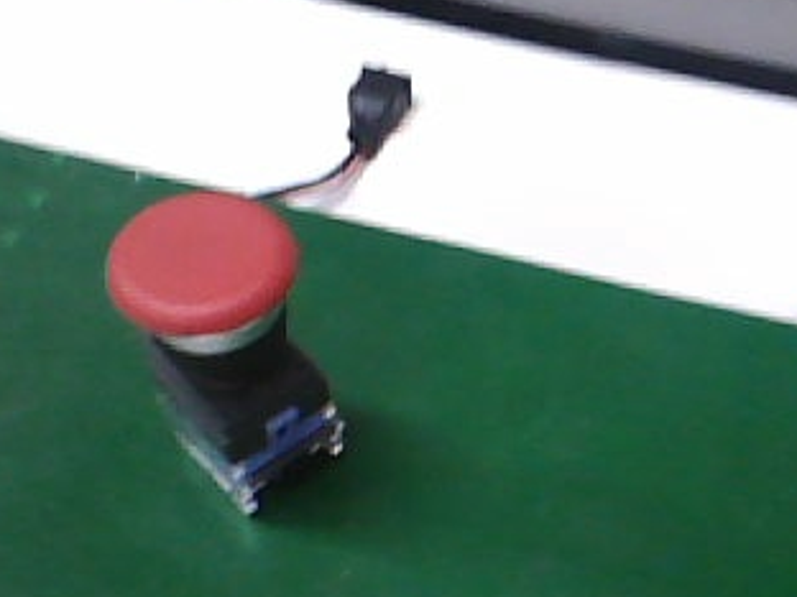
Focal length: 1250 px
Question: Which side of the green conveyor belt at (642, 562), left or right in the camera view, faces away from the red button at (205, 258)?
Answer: Right.

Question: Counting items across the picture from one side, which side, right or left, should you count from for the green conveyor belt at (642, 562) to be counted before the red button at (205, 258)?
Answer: Right.

